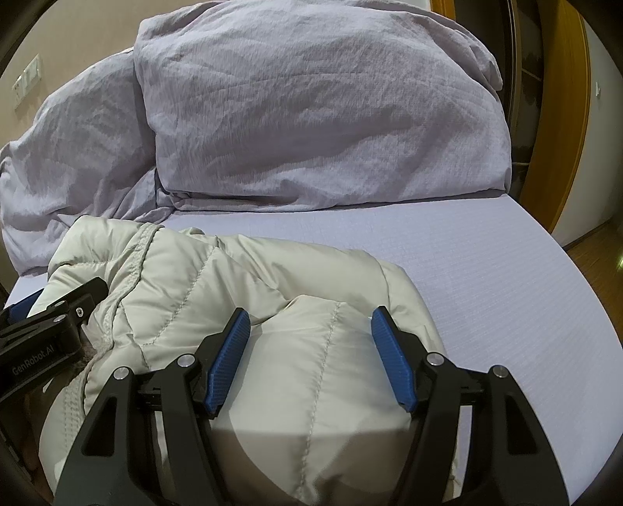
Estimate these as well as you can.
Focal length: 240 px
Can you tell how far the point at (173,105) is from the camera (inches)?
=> 8.6
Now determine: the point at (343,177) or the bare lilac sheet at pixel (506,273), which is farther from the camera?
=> point at (343,177)
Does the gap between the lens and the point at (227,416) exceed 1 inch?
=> Yep
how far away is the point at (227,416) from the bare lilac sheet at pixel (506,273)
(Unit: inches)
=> 10.2
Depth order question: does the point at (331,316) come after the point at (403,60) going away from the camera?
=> Nope
